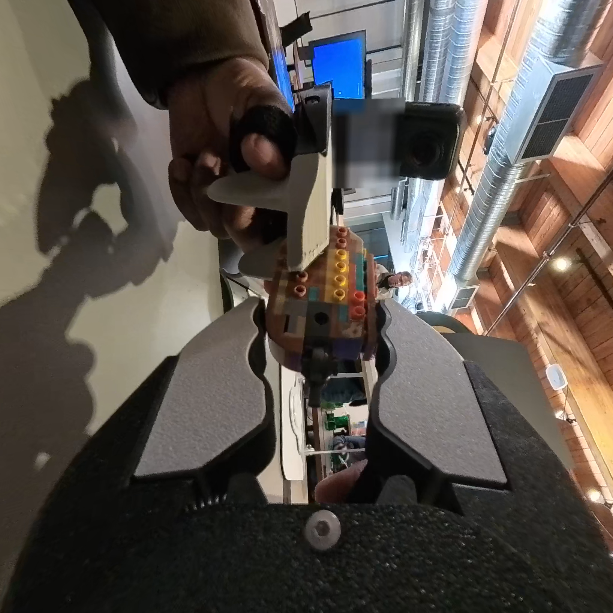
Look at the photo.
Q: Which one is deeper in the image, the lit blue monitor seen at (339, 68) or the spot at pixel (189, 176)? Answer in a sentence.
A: It would be the lit blue monitor seen at (339, 68).
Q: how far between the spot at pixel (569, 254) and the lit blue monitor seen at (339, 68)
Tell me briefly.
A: Estimated: 4212 millimetres.
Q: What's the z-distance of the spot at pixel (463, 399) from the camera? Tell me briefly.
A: Roughly 76 millimetres.
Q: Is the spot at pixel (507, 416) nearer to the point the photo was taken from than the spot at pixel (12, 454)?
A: yes
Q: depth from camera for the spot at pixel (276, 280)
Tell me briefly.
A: About 128 millimetres.
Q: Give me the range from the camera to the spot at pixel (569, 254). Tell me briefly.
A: 3197 millimetres, roughly.
